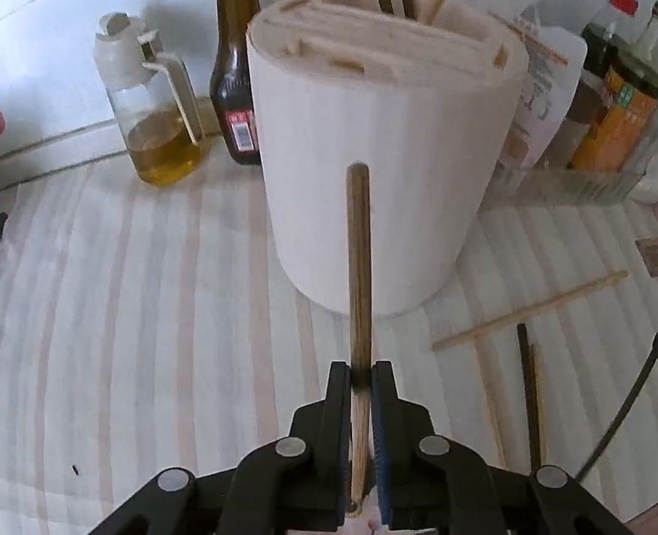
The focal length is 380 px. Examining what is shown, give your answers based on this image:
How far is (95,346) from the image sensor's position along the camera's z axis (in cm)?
26.7

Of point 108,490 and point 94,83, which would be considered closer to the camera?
point 108,490

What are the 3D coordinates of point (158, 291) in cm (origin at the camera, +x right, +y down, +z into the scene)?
(-14.1, 1.9, 29.1)

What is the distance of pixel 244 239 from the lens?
31.3 cm

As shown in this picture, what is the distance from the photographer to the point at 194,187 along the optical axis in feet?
1.132

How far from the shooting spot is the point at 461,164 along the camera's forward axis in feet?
0.520

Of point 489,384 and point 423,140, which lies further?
point 489,384

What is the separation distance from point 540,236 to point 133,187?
40.3cm

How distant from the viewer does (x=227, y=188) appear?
0.342 metres

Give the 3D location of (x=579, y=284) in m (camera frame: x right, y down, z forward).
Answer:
(0.222, 0.015, 0.285)

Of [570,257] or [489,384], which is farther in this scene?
[570,257]

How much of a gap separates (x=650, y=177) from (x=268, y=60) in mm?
393

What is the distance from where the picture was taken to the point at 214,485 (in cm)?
6.4

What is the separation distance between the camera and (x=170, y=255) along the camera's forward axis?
0.308 meters

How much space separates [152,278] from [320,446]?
0.874 feet

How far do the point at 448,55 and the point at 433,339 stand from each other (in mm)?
196

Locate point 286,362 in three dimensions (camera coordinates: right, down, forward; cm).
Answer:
(-3.1, 6.7, 26.2)

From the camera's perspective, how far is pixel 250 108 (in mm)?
294

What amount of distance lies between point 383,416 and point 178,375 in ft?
0.719

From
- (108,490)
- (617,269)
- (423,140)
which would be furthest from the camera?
(617,269)

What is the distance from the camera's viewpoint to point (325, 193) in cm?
17.4

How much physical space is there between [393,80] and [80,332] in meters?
0.306

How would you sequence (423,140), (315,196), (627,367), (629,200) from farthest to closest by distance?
1. (629,200)
2. (627,367)
3. (315,196)
4. (423,140)
